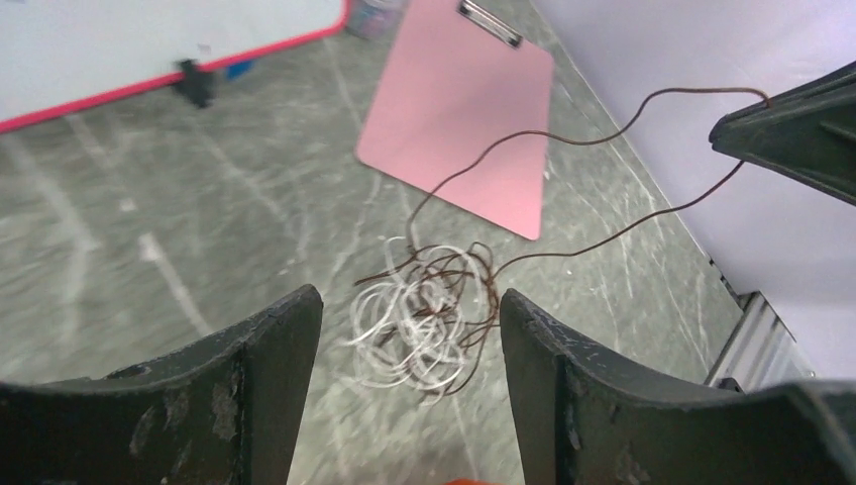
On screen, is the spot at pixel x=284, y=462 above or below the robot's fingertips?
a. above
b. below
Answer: b.
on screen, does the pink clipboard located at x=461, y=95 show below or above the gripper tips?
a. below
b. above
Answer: b.
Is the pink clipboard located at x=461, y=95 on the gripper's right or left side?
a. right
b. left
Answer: a.
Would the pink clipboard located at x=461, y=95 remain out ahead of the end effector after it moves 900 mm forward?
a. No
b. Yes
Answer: a.
